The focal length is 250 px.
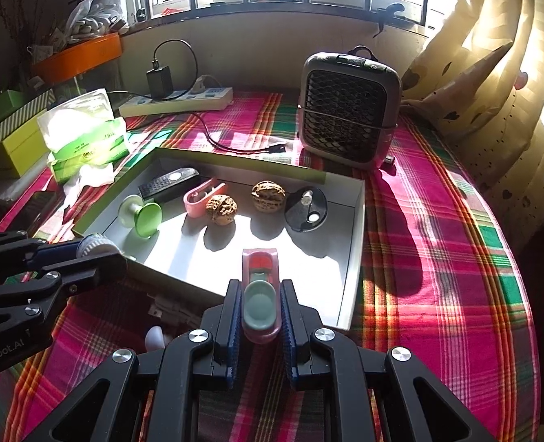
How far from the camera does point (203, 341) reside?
0.239 feet

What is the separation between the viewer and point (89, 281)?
10.0 cm

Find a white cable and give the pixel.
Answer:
(168, 309)

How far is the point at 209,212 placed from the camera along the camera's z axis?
214 mm

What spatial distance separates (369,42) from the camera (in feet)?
1.397

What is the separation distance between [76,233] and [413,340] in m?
0.291

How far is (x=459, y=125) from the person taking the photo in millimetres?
416

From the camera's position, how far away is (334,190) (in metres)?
0.239

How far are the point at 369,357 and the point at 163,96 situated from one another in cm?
54.7

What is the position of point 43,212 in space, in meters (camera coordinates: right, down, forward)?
(-0.308, -0.013, 0.235)

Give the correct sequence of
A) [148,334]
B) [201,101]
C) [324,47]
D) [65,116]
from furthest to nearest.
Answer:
[324,47], [201,101], [65,116], [148,334]

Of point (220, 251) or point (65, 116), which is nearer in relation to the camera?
point (220, 251)

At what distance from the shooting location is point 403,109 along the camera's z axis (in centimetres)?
44.4

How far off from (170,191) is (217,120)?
0.209 meters

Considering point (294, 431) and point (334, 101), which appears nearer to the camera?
point (294, 431)

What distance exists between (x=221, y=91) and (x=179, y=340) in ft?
1.570

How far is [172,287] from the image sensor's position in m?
0.160

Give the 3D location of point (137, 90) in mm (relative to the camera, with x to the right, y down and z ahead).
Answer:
(-391, -390, 590)
